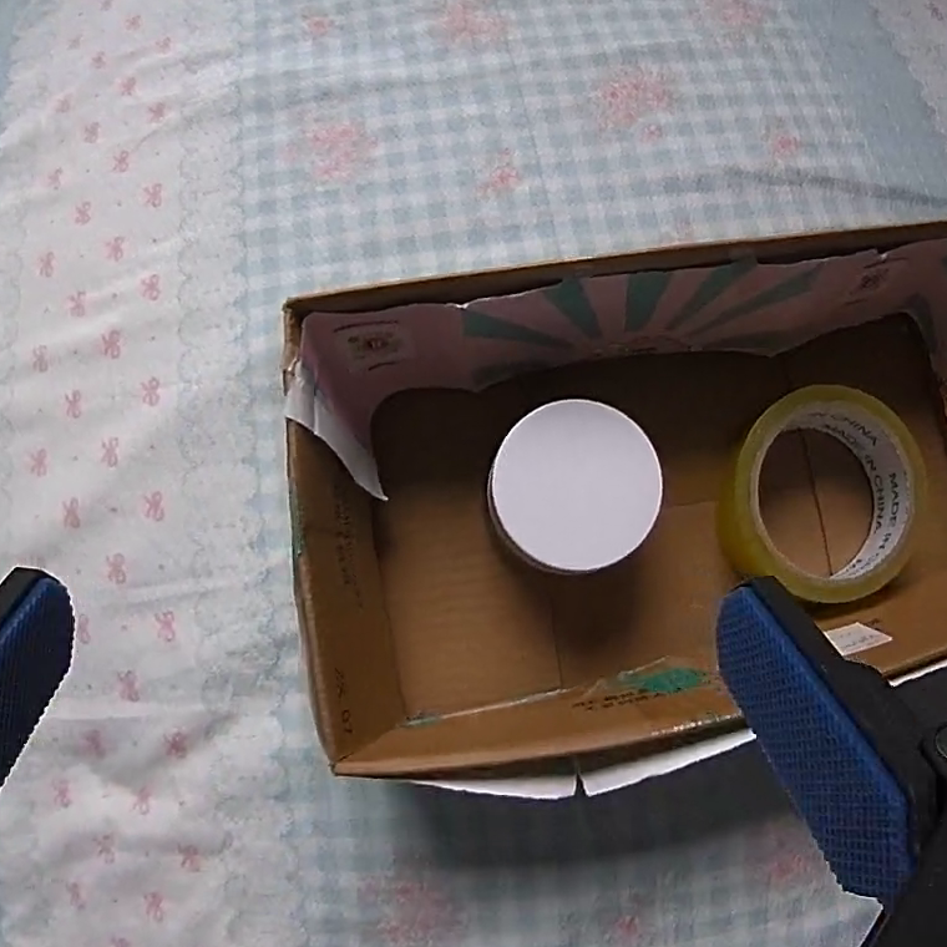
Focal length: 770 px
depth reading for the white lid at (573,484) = 28.2 cm.
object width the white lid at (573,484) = 6.8 cm.
